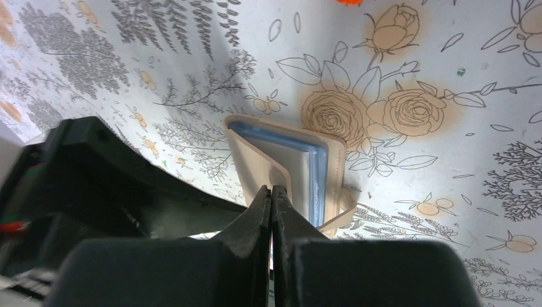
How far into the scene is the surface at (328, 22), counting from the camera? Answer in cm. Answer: 12.2 centimeters
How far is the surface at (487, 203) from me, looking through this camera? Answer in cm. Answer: 14.1 centimeters
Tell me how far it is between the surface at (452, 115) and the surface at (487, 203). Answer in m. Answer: 0.056 meters
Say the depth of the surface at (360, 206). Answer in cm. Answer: 19.2 centimeters
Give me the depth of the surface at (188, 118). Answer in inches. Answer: 8.8 inches
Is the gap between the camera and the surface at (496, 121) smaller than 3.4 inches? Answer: no
